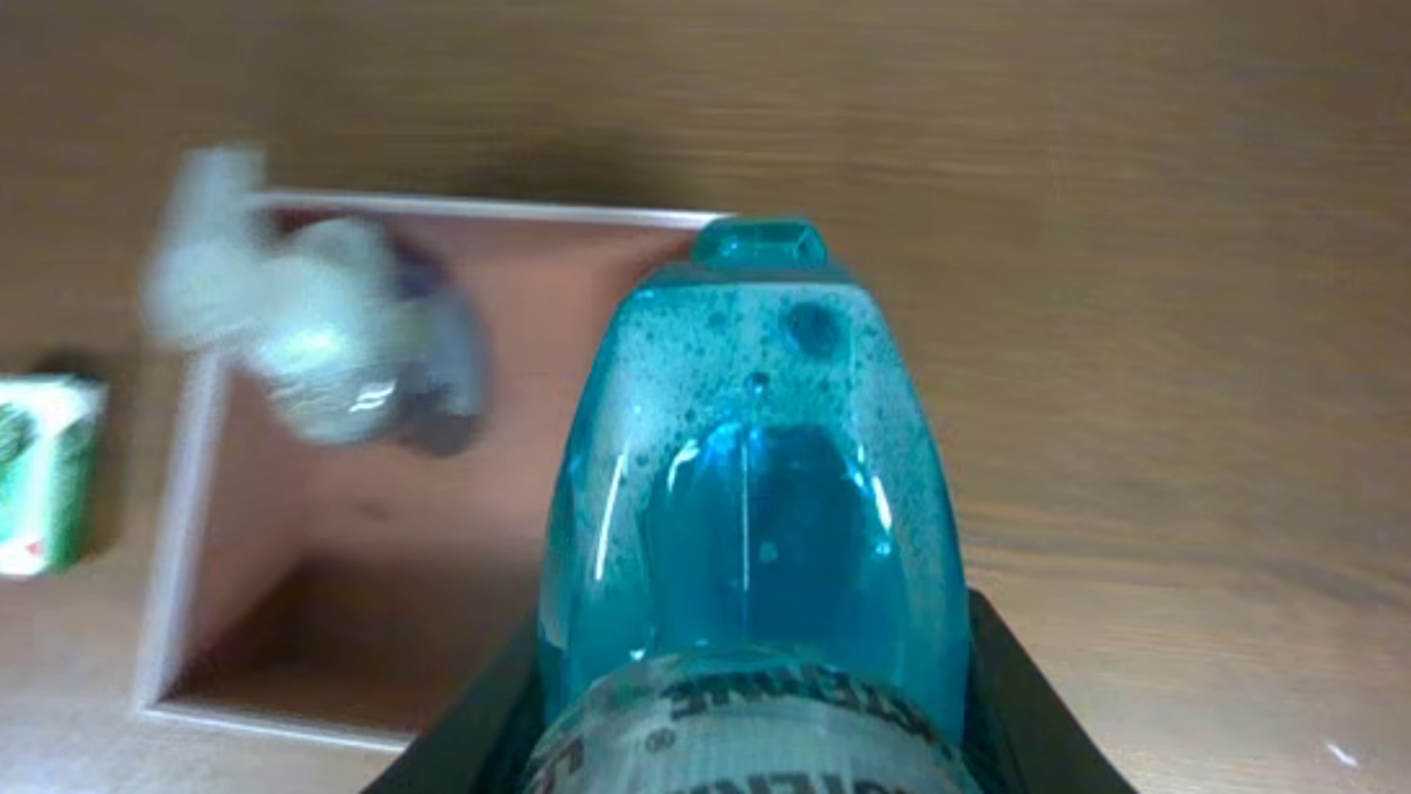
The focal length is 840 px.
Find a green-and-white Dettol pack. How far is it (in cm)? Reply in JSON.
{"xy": [24, 420], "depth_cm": 38.2}
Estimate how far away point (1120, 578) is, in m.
0.352
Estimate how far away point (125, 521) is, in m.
0.400
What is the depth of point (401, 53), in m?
0.428
